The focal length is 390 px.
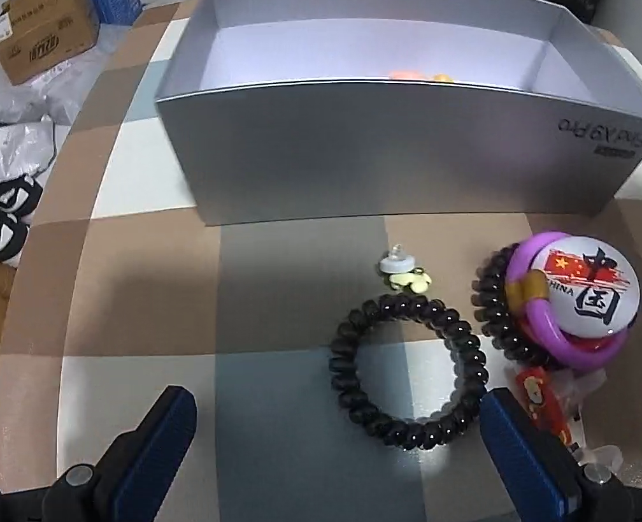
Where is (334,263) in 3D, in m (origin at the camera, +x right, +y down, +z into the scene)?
(0.005, 0.001, 0.141)

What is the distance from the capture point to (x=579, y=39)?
0.14 meters

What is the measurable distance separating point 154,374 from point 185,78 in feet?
0.33

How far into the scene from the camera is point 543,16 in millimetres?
152

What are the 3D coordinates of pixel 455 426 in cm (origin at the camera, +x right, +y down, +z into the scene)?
(4.1, 5.0, 10.7)

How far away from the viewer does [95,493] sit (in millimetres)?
59

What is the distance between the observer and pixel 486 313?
0.412 feet

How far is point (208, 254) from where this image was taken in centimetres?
14.4

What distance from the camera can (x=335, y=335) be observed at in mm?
128

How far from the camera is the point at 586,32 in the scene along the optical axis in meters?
0.14

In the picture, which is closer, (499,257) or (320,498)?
(320,498)

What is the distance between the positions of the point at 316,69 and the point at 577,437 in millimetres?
204

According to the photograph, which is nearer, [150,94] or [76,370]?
[76,370]

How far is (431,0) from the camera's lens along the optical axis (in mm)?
155

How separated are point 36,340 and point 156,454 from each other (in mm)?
90

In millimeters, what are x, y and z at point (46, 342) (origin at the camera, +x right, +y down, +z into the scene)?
(-109, 30, 126)

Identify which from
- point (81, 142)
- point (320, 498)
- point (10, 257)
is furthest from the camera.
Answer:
point (10, 257)

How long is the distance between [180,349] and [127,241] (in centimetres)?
5.4

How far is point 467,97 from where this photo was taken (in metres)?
0.10

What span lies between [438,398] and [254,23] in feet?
0.59

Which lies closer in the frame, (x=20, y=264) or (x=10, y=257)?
(x=20, y=264)

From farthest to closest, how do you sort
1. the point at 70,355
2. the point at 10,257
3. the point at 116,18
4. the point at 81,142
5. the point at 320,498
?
the point at 116,18, the point at 10,257, the point at 81,142, the point at 70,355, the point at 320,498

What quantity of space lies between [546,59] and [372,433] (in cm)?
21.0
